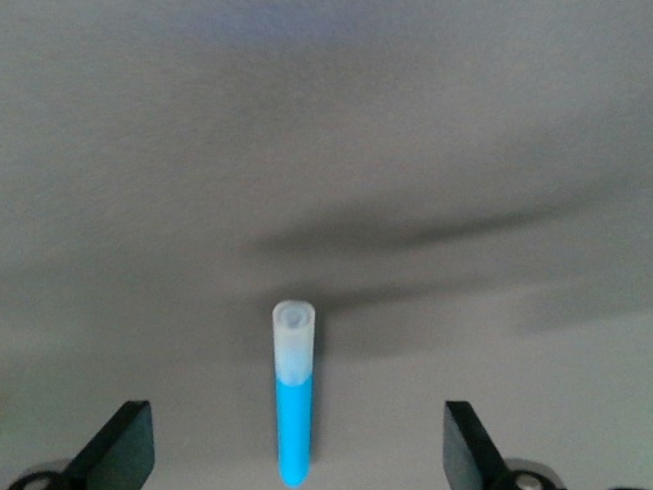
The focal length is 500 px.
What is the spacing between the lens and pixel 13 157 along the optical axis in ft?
0.47

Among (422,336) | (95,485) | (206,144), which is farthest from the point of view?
(422,336)

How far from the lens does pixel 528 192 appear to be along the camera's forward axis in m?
0.14

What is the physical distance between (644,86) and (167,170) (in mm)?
128

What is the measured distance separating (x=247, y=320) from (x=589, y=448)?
0.18 m

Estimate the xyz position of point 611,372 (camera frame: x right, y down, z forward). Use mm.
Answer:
(114, 51, 199)

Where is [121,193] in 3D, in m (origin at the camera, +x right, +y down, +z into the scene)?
(-0.063, -0.016, 0.151)

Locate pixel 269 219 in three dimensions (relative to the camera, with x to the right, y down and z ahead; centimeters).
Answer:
(-1.8, -0.8, 15.5)

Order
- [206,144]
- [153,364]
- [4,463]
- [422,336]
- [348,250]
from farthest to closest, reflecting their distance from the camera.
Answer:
[4,463] → [153,364] → [422,336] → [348,250] → [206,144]

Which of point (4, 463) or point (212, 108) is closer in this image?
point (212, 108)

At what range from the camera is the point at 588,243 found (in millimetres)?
156

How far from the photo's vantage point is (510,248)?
15.9 centimetres

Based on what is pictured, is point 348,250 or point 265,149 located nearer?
point 265,149

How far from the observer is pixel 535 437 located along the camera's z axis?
9.26 inches

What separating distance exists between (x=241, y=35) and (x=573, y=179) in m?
0.10

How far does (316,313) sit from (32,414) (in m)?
0.17

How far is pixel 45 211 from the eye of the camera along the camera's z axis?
0.16 metres

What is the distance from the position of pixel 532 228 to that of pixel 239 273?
9.6cm

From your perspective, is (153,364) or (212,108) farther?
(153,364)

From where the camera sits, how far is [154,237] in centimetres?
16.2

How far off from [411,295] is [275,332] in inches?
2.00

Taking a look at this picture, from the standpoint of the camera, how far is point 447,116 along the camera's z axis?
130 millimetres

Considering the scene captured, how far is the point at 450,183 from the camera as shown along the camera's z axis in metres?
0.14
